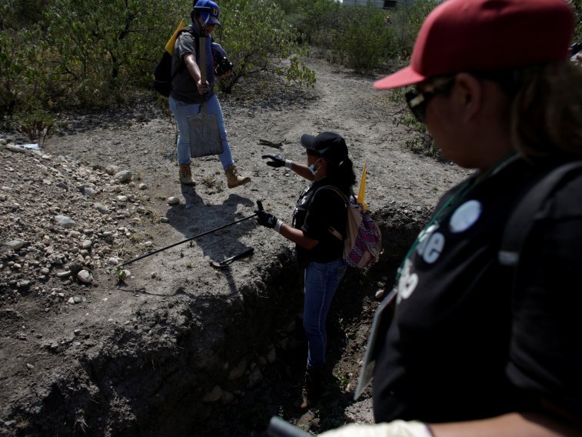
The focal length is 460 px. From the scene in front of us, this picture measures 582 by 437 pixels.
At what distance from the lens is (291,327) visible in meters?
3.94

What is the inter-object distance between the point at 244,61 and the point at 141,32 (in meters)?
1.75

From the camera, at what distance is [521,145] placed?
32.6 inches

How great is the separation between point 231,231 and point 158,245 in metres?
0.61

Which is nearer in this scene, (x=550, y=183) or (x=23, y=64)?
(x=550, y=183)

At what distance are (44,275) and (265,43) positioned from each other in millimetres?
6211

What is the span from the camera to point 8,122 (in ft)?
17.5

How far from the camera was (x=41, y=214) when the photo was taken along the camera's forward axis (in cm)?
353

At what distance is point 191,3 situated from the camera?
26.7 feet

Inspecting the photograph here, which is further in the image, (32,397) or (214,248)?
(214,248)

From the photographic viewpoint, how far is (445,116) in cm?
99

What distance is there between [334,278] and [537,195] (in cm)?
220

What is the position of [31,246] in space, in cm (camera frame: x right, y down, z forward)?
(-182, 20, 322)

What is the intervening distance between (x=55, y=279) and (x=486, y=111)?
306cm

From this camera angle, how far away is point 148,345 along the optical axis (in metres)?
2.91

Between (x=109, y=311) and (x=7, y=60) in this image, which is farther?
(x=7, y=60)

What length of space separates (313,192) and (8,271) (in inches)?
82.1

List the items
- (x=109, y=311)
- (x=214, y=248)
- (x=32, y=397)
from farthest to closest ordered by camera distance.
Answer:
(x=214, y=248), (x=109, y=311), (x=32, y=397)

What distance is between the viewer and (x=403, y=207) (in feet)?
14.6

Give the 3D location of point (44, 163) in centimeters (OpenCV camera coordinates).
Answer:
(-227, -51, 425)

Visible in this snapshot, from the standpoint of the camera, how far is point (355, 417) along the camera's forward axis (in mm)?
3172

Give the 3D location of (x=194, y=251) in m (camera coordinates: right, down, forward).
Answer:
(-0.77, 0.26, 3.66)

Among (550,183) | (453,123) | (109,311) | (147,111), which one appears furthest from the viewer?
(147,111)
